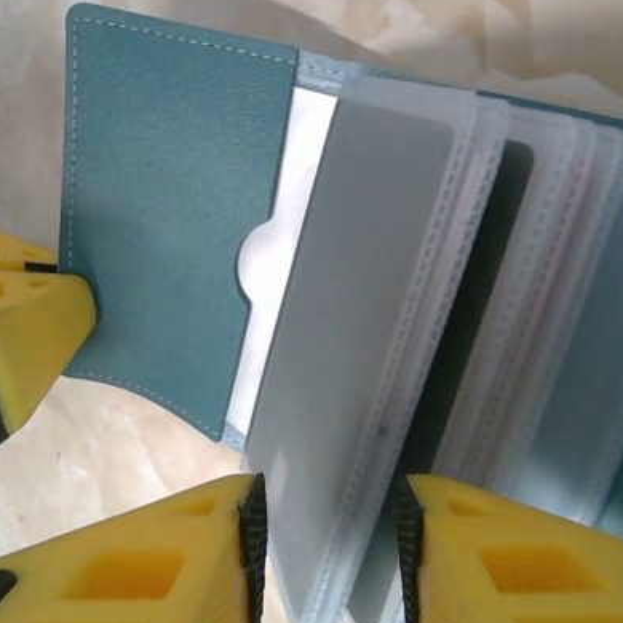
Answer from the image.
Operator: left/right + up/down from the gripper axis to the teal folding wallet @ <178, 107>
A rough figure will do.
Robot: Shift 4 centimeters to the left and 4 centimeters up.
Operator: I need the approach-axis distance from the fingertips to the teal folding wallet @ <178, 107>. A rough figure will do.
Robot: That'd be 9 centimeters.
